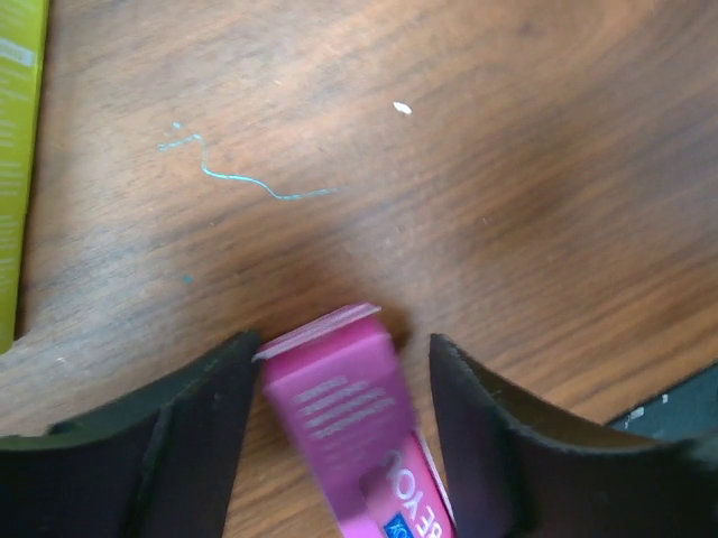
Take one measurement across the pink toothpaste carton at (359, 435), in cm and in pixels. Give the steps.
Physical size ≈ 3.5 cm
Edges: (304, 455), (414, 416)
Size in the image = sqrt((414 - 304)^2 + (455 - 416)^2) = 117 px
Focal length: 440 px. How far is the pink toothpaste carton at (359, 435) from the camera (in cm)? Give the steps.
Distance from the camera = focal length * physical size / size in the image = 440 * 3.5 / 117 = 13.2 cm
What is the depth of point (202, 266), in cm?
14.3
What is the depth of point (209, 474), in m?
0.10
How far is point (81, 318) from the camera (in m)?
0.14
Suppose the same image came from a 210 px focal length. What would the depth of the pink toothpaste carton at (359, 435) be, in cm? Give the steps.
Distance from the camera = focal length * physical size / size in the image = 210 * 3.5 / 117 = 6.3 cm
